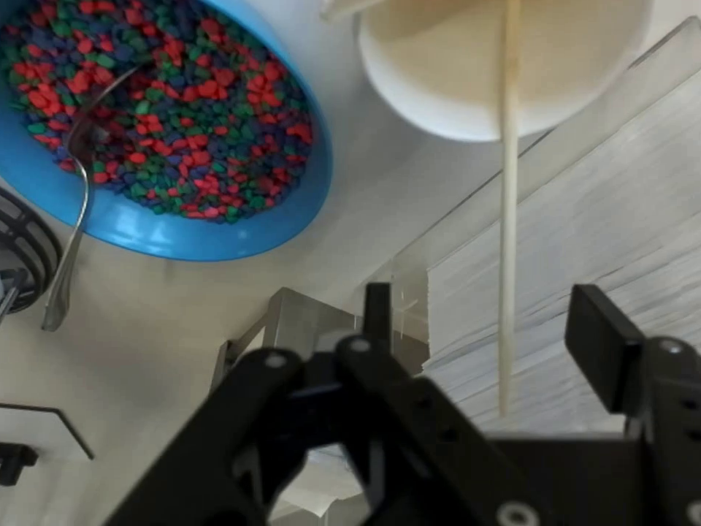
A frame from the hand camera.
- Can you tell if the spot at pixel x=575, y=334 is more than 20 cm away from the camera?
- nope
